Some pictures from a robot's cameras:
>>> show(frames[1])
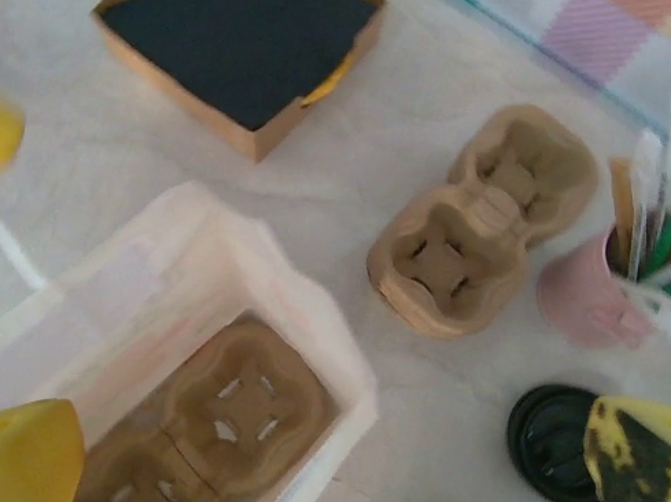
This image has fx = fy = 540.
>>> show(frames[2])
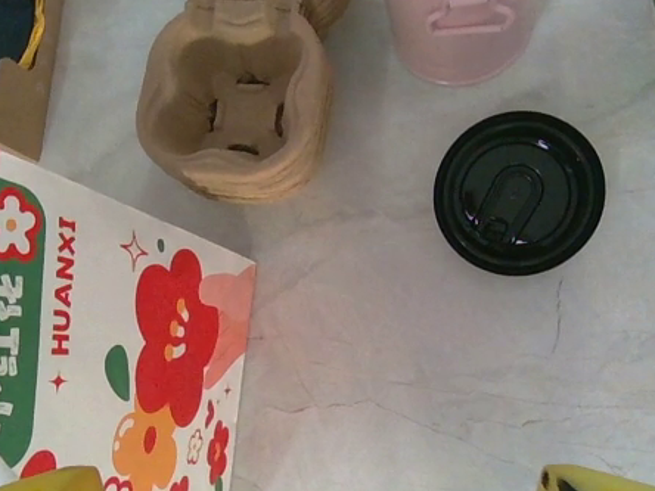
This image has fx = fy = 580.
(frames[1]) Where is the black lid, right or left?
right
